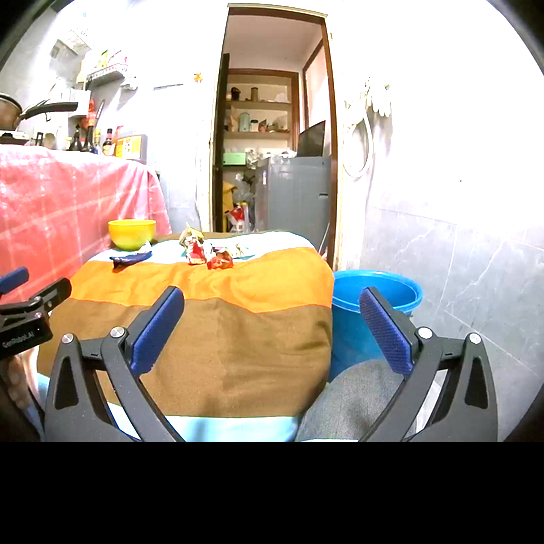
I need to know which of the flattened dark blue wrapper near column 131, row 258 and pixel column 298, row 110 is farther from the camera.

Pixel column 298, row 110

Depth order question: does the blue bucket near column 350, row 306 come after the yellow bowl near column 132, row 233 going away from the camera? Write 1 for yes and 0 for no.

0

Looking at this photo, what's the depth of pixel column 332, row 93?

101.5 centimeters

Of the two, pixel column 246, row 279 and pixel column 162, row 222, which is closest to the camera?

Pixel column 246, row 279

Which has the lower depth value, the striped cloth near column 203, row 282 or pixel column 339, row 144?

The striped cloth near column 203, row 282

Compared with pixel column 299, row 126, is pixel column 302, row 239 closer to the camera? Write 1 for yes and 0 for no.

1

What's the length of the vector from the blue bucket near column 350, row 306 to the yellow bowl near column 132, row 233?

50.6 centimeters

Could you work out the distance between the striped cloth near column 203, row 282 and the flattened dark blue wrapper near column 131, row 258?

18.3 centimeters

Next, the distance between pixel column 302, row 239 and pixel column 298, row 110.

210.1 centimeters

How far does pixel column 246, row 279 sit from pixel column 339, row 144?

98.4 centimeters

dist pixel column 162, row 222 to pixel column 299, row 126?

187.0 centimeters

